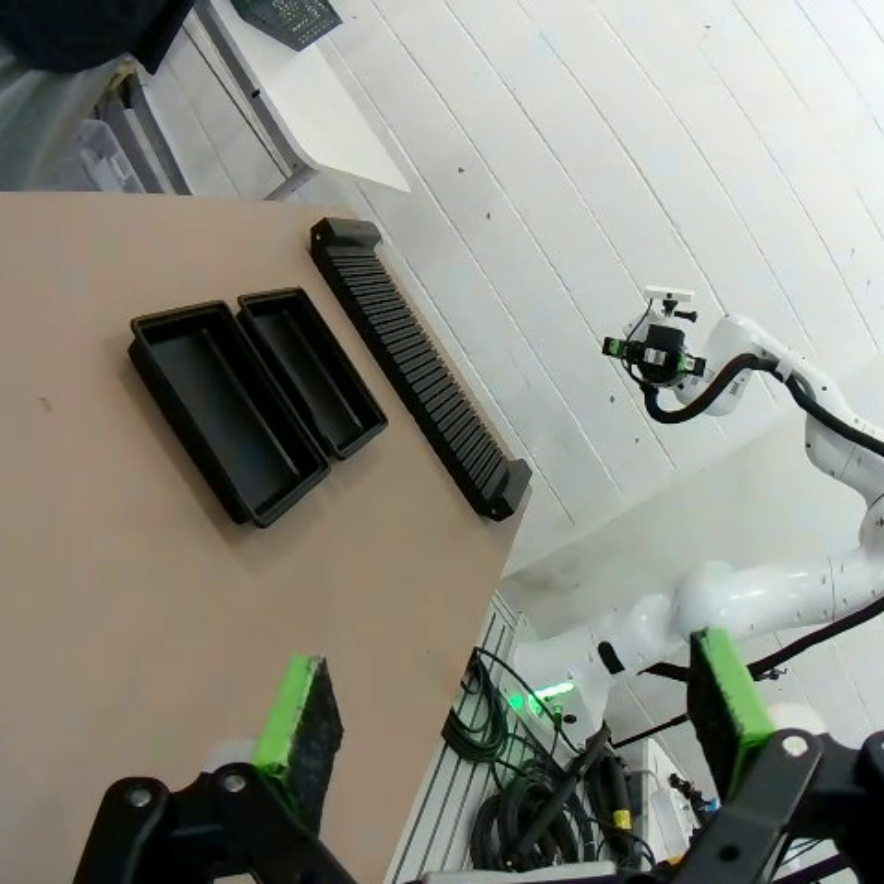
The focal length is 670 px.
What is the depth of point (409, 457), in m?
0.803
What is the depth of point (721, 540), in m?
1.993
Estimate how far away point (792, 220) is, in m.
1.789
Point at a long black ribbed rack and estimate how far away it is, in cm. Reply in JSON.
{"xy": [492, 483], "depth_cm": 92.5}
